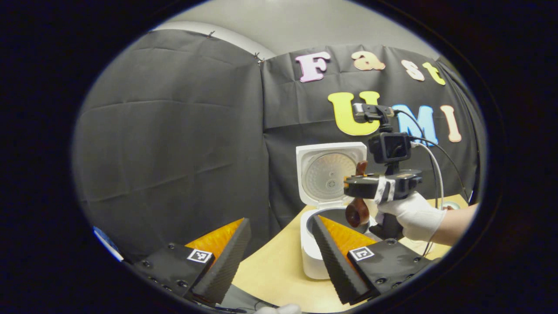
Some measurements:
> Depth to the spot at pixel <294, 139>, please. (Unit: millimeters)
That's 1002 millimeters.
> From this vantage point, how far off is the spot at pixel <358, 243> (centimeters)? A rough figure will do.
The camera is 8 centimeters from the spot at pixel <358, 243>.
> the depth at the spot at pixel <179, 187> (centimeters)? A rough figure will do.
The spot at pixel <179, 187> sits about 55 centimeters away.
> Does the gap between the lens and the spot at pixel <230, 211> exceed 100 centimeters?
No.
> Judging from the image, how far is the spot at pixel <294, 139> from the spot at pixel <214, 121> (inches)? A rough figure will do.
My estimate is 22 inches.
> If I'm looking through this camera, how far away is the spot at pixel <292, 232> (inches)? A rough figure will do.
Depth: 20 inches.
